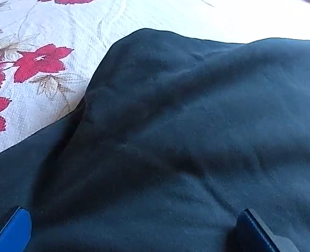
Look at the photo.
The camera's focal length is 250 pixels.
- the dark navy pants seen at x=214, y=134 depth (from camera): 130 mm
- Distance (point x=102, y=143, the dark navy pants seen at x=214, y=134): 58 mm
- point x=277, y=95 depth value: 165 mm
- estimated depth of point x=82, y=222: 98 mm
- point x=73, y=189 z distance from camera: 107 mm
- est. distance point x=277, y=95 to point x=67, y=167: 145 mm
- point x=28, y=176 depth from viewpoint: 112 mm
